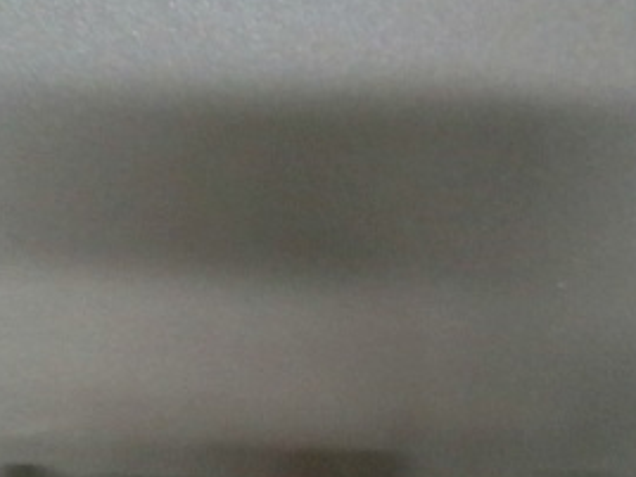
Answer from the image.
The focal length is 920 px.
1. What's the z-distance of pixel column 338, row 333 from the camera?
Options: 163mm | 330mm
163mm
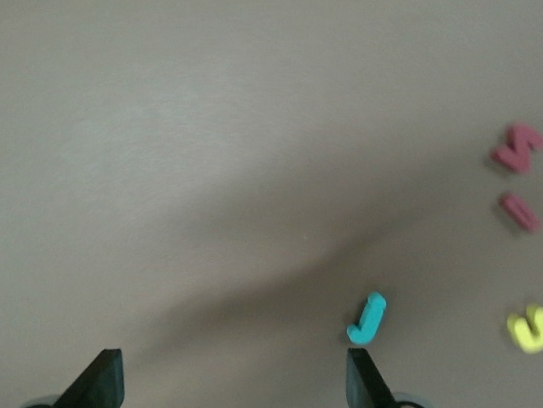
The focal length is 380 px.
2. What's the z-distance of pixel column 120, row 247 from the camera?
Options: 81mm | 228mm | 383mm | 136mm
228mm
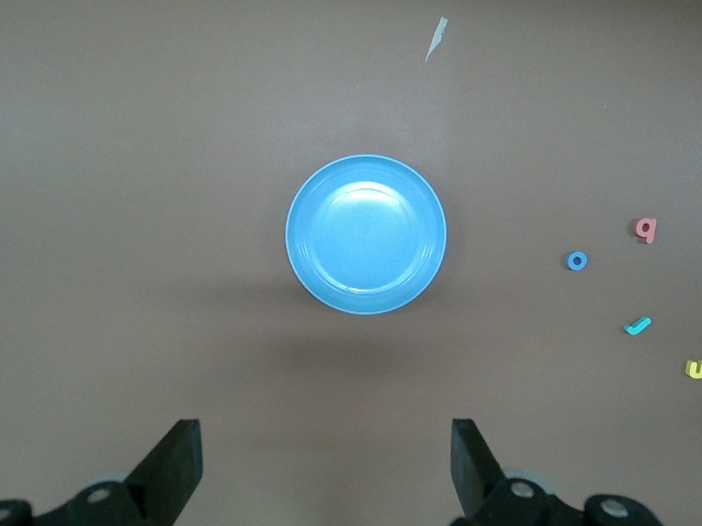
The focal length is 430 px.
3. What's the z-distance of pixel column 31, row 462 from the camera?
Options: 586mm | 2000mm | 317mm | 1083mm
586mm
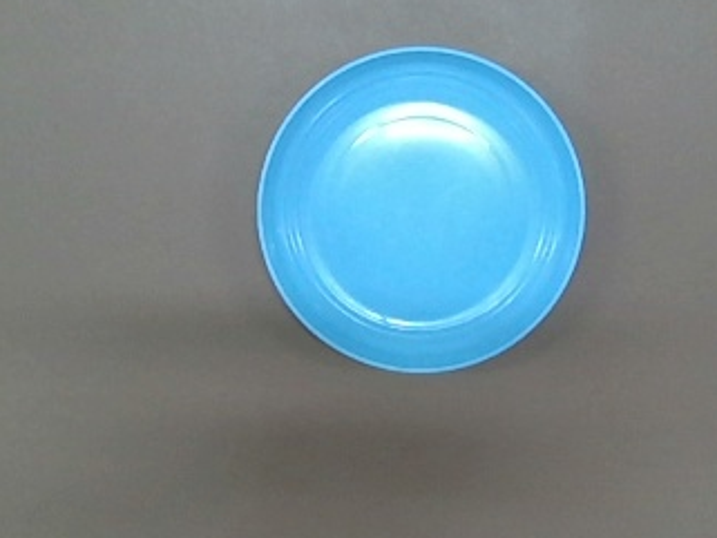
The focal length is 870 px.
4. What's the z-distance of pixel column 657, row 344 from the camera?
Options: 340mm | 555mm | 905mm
555mm
